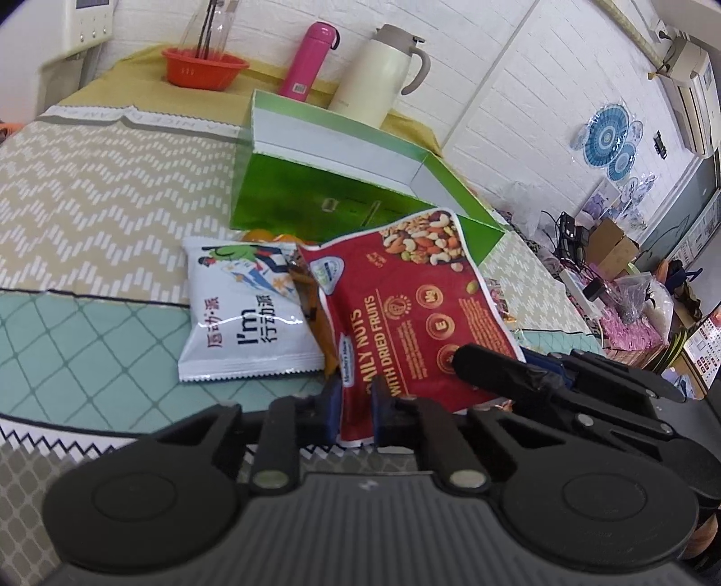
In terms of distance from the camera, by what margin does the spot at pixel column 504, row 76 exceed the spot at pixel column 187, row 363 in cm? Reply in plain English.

Approximately 61.4 centimetres.

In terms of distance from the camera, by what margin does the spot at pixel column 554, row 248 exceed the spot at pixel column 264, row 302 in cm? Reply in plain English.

Approximately 89.1 centimetres.

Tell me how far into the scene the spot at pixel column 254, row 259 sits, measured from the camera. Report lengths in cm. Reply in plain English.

19.9 centimetres.

